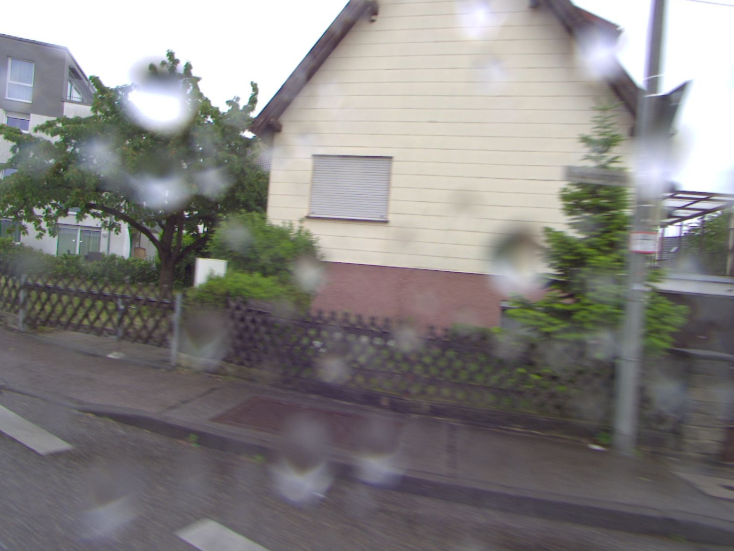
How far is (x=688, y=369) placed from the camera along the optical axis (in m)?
4.88

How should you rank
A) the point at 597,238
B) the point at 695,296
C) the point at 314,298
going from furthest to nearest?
the point at 695,296 > the point at 314,298 > the point at 597,238

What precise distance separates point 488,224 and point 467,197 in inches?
25.4

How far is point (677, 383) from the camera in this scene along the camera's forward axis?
4.99 metres

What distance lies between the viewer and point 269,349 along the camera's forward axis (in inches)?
215

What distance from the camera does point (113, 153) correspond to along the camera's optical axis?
10.8m

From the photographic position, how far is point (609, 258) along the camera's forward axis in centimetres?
581

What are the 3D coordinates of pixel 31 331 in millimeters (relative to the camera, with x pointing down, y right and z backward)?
(834, -5248, -7048)

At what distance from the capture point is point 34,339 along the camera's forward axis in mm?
6765

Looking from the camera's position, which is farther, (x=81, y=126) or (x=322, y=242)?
(x=81, y=126)

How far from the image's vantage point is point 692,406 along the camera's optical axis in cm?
482

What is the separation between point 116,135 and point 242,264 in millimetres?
6747

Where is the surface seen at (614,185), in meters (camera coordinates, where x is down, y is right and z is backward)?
(-0.87, 2.48, -4.76)

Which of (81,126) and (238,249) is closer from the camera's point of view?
(238,249)

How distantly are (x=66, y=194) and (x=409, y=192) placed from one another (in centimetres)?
899

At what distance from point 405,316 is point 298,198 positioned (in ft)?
10.8

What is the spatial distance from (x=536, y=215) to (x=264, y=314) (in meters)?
5.85

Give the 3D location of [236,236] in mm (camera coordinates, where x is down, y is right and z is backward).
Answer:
(-583, -2057, -7210)

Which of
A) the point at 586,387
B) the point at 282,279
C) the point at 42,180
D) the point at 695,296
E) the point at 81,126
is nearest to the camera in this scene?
the point at 586,387

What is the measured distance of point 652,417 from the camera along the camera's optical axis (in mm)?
4839

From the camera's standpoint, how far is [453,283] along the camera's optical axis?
9177mm

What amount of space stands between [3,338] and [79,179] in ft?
13.8

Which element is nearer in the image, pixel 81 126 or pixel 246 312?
pixel 246 312
